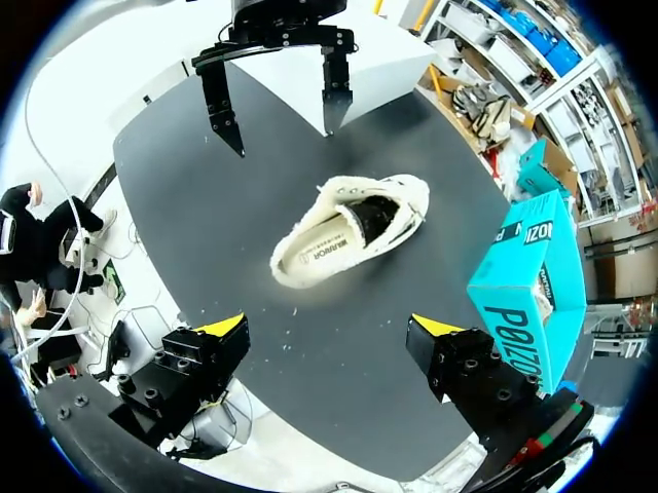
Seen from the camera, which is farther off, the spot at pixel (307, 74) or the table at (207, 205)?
the table at (207, 205)
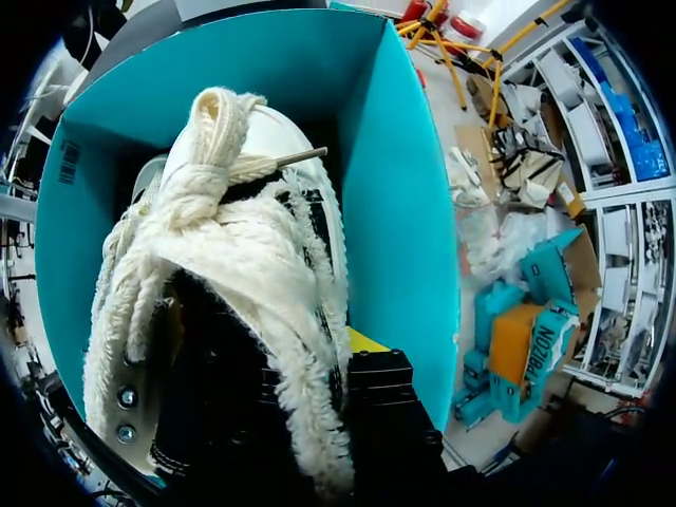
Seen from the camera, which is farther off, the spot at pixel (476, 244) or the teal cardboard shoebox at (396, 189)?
the spot at pixel (476, 244)
